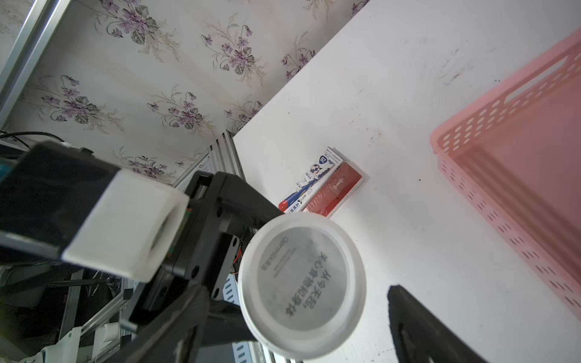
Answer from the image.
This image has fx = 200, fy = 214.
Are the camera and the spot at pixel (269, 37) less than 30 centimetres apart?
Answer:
No.
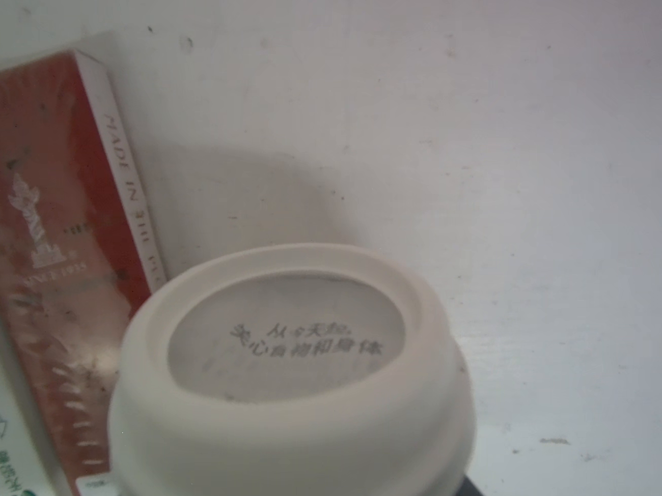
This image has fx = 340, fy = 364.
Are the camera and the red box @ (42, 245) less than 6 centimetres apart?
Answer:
No.
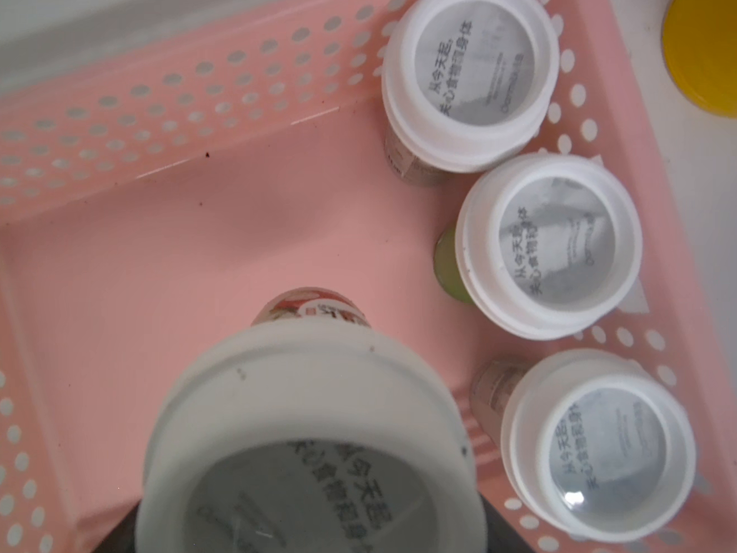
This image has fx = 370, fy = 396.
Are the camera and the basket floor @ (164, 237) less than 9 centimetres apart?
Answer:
No.
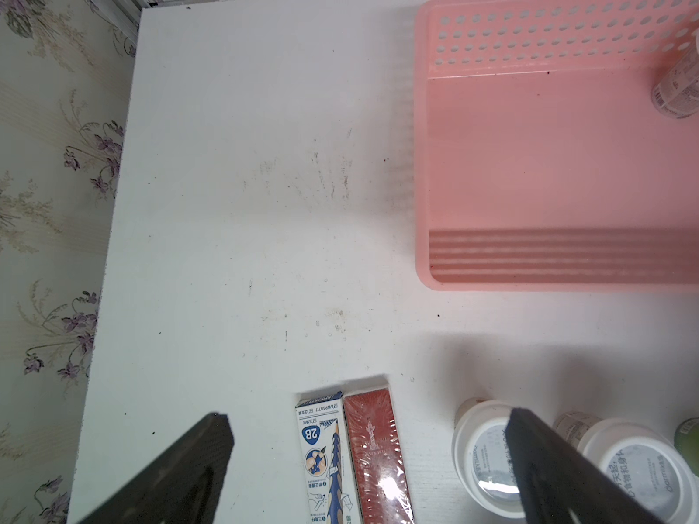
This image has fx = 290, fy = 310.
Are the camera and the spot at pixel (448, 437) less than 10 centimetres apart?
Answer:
No.
